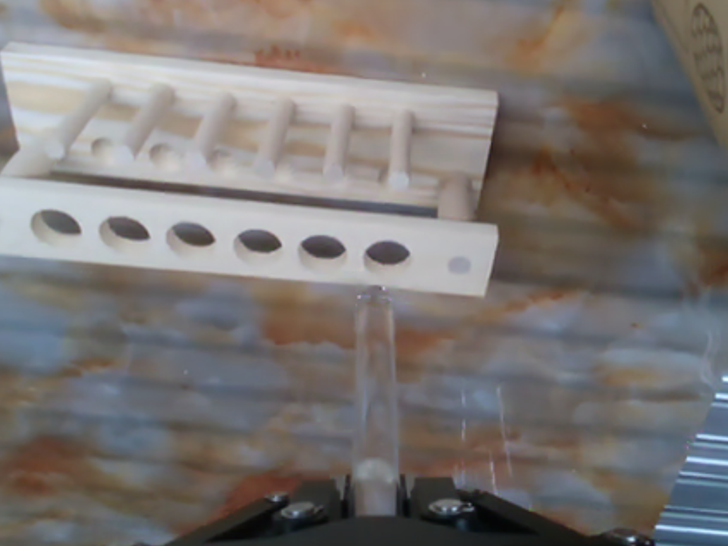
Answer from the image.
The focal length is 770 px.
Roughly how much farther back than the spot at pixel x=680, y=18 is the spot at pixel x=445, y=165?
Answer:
4.9 inches
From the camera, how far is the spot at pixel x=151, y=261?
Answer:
13.8 inches
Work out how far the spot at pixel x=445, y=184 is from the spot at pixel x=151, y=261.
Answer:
5.8 inches
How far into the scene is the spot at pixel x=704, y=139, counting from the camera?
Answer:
15.4 inches
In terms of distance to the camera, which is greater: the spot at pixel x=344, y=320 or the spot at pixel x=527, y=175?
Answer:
The spot at pixel x=344, y=320
